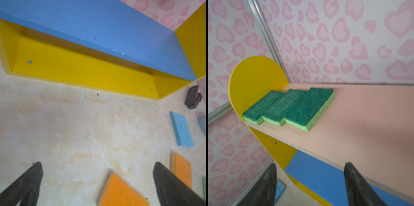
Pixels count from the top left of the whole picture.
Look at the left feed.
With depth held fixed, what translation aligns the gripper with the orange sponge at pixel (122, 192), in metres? 0.06 m right, 0.19 m down.
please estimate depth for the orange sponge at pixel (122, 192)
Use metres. ~0.25 m.
